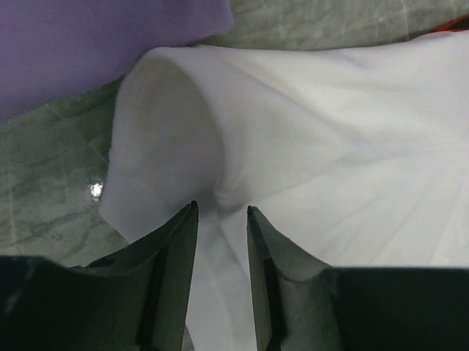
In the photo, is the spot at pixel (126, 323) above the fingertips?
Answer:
no
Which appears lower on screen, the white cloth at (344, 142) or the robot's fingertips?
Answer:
the robot's fingertips
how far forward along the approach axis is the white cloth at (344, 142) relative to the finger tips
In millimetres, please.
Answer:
46 mm
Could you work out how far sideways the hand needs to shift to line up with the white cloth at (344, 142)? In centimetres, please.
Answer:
right: 7.2 cm
